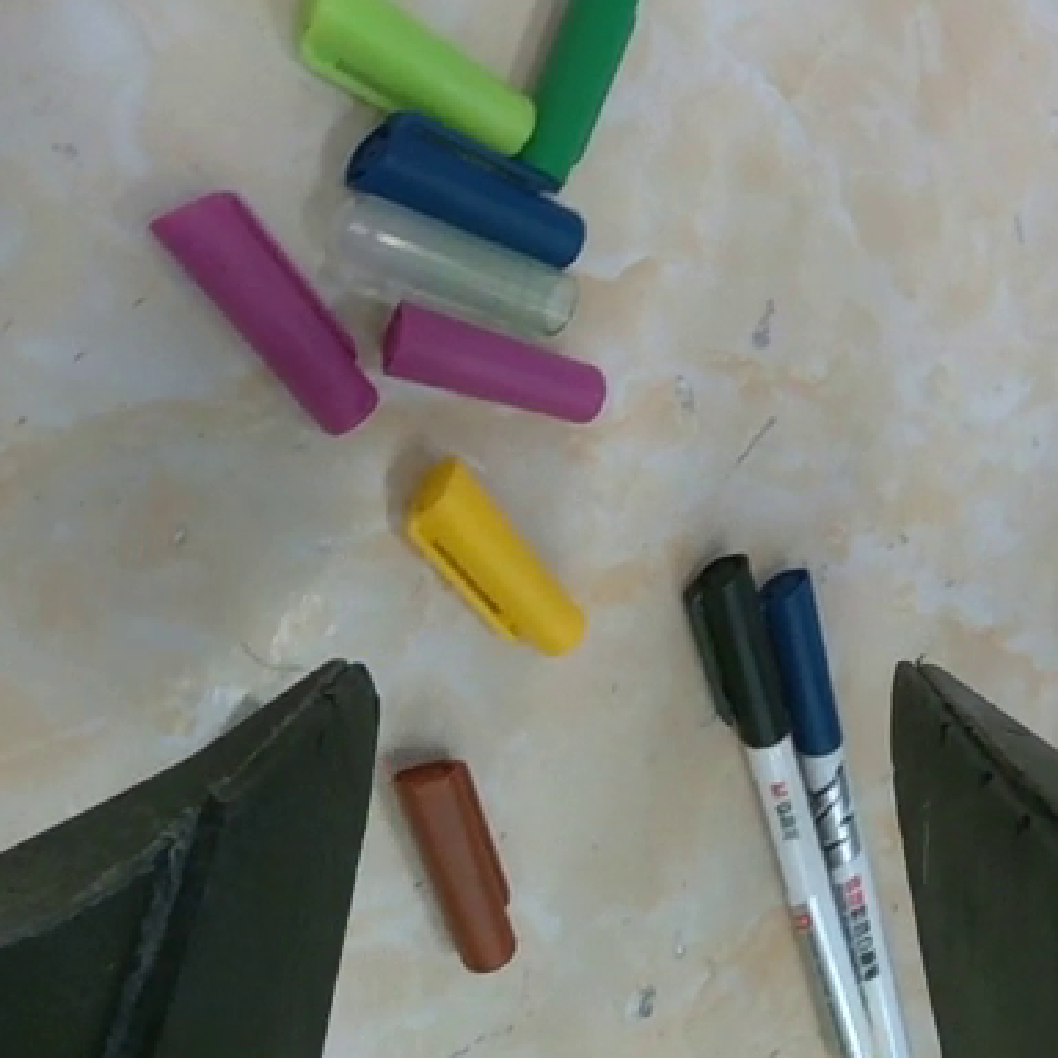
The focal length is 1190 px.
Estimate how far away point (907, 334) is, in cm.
27.7
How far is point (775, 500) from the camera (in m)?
0.258
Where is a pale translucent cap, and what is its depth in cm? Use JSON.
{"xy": [455, 265], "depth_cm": 19.5}
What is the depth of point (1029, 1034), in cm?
9.8
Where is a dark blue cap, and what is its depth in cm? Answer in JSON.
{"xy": [464, 188], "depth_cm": 19.2}
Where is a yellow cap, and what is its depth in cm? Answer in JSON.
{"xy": [491, 555], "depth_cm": 20.5}
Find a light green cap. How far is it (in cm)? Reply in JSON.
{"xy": [409, 59], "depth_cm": 18.4}
